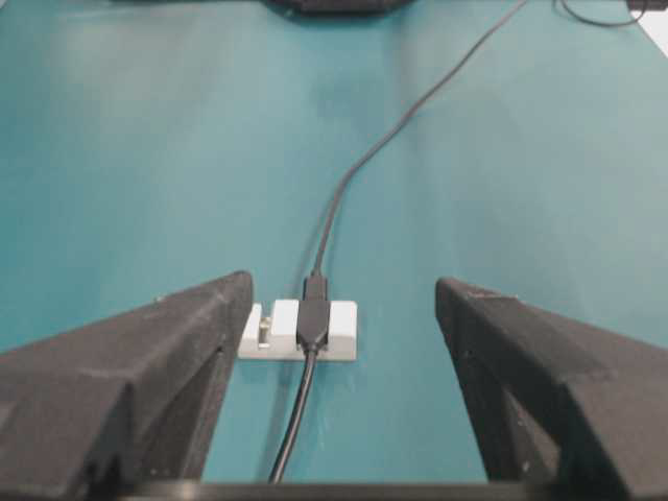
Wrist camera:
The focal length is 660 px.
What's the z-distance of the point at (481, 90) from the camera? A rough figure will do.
58 centimetres.
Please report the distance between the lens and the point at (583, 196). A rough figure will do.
46 centimetres.
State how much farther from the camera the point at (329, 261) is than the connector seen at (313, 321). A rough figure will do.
7 centimetres.
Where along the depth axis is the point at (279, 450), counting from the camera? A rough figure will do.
32 centimetres.
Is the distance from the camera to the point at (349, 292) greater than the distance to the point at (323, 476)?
Yes.
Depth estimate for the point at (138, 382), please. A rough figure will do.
9 centimetres.
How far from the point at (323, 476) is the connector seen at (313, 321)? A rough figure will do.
8 centimetres.
